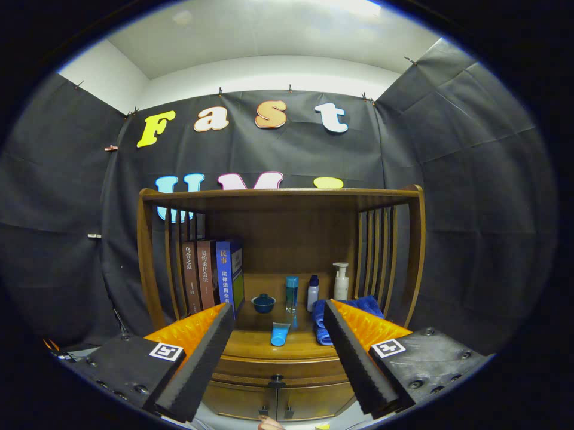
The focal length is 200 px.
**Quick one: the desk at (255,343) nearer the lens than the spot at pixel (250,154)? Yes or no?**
Yes.

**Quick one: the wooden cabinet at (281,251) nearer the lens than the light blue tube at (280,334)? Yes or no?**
No.

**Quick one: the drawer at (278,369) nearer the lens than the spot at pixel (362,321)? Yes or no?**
No.

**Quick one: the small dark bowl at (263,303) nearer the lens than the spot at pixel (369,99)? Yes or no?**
Yes.

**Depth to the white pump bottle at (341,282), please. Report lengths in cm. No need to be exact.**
58 cm.

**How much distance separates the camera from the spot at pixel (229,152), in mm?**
1057 mm.

